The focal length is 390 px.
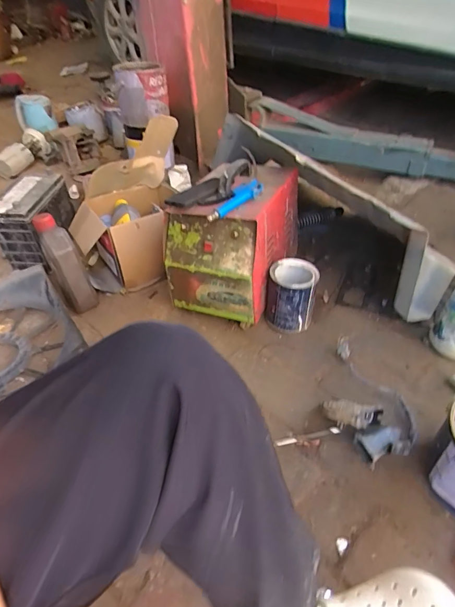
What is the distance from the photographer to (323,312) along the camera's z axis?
95.6 cm

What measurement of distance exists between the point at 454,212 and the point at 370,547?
1022 millimetres

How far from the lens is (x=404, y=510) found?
61.9 centimetres

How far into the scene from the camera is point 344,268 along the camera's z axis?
3.536 ft

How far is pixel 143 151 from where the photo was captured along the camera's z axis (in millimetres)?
1264

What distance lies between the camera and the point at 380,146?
128.2 cm

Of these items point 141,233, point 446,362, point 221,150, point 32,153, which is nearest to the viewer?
point 446,362

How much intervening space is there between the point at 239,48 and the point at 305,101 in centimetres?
44.1

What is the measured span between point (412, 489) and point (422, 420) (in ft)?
0.48

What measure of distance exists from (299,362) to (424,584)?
43.5 cm

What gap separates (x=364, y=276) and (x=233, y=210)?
43.8 centimetres

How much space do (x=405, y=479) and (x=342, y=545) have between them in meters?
0.15

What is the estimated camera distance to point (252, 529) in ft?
1.10

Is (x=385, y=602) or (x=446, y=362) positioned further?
(x=446, y=362)

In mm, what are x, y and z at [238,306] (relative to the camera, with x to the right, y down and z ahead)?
(25, 6, 857)

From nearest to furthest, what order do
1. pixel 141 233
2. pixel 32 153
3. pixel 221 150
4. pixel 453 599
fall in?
pixel 453 599, pixel 141 233, pixel 221 150, pixel 32 153

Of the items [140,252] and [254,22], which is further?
[254,22]

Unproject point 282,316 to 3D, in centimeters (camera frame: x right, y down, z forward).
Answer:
(12.1, 2.8, 86.7)

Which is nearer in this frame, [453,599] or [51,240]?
[453,599]

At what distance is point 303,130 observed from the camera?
56.94 inches

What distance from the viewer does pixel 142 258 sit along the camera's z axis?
1015mm

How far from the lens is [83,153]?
1538 millimetres

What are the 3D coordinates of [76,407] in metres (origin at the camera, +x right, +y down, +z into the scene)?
(-0.112, 0.077, 0.289)
